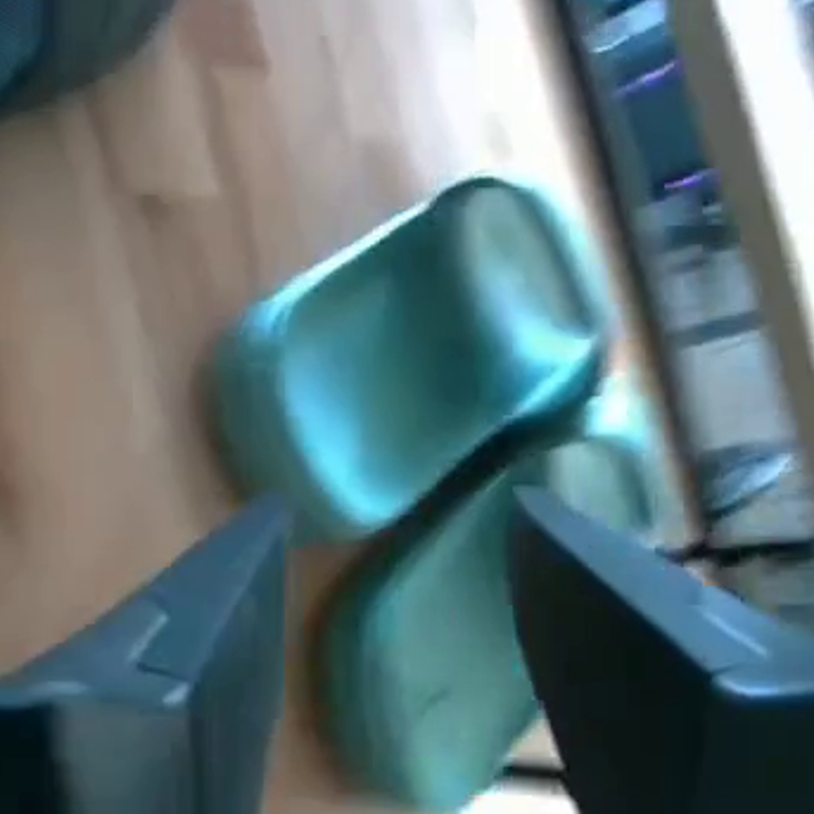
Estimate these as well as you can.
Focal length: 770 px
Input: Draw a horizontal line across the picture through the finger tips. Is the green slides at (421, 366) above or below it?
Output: Above
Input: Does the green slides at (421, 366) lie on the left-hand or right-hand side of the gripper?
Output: Right
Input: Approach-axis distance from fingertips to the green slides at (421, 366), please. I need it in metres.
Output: Roughly 0.191m
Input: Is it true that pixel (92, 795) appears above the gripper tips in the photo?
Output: No
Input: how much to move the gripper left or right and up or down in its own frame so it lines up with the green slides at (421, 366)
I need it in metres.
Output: Right: 0.023m and down: 0.043m
